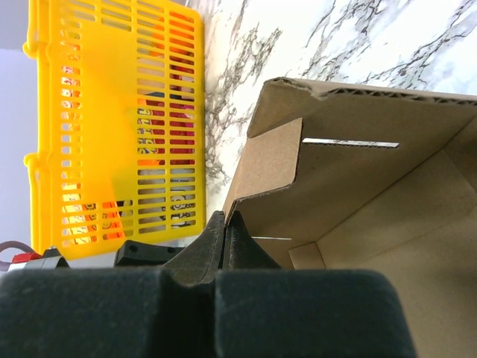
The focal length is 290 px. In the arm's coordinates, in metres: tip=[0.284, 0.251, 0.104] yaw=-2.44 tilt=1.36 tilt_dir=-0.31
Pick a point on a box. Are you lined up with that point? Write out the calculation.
Box: at (360, 173)
Where the gripper would land if it went straight down: (320, 217)
Error right in the image ~ 0.033 m
Error up in the image ~ 0.022 m
Image right, in the arm's axes = (cos(yaw), sin(yaw)) = (cos(-2.44), sin(-2.44)) = (-0.764, -0.645)
Image up, in the arm's axes = (-sin(yaw), cos(yaw)) = (0.645, -0.764)
Move = error right * image right + error up * image up = 0.033 * (-0.764, -0.645) + 0.022 * (0.645, -0.764) = (-0.011, -0.038) m
Target = tip + move = (0.284, 0.251) + (-0.011, -0.038) = (0.273, 0.213) m
Length of the move = sqrt((-0.011)**2 + (-0.038)**2) = 0.040 m
Lined up (within 0.02 m)? 0.040 >= 0.02, so no
